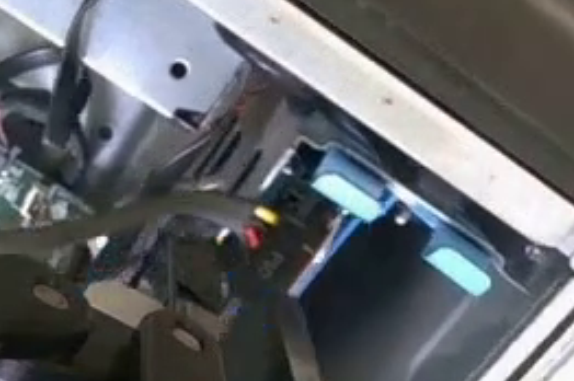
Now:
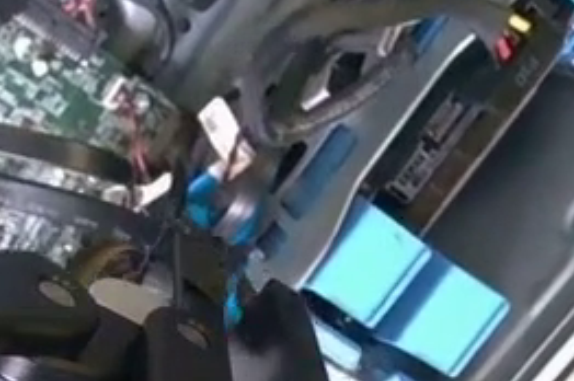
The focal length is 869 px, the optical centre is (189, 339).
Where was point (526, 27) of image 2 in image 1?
[272, 218]
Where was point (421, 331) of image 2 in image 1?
out of view
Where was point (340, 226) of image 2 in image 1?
out of view
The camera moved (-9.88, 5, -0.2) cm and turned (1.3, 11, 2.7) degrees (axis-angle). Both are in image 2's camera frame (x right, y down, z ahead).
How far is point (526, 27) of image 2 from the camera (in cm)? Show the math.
Match in image 1: (272, 218)
Lens distortion: small
Without the rotation = (272, 218) rotated by (-1.3, -11, -2.7) degrees = (99, 238)
Shift in x = 99 - 526 = -427 px
Pixels from centre = 99 - 189 = -90 px
Depth = (focal length × move right - pixels from centre × move ahead) / shift = (869 × (-9.88) - (-90) × (-0.2)) / (-427) = (-8585.72 - 18) / (-427) = -8603.72 / (-427) = 20.1 cm
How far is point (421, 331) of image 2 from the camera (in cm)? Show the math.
Match in image 1: out of view, so can't triangulate
Depth ≈ 23.3 cm
